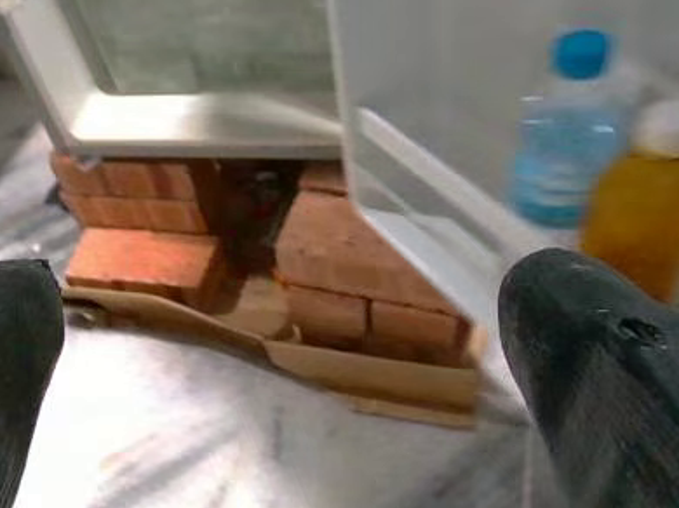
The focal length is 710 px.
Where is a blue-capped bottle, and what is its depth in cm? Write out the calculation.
Pixel: (575, 126)
Edges: (556, 226), (592, 30)
Size in the image = √((592 - 556)² + (226 - 30)²) = 199 px
Actual size ≈ 13.0 cm
Distance from the camera = focal length × actual size / size in the image = 710 × 13.0 / 199 = 46.4 cm
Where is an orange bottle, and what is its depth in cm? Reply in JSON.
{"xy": [657, 204], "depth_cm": 40.6}
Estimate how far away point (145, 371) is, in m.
0.956
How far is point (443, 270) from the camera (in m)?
0.585
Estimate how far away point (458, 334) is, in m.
0.791
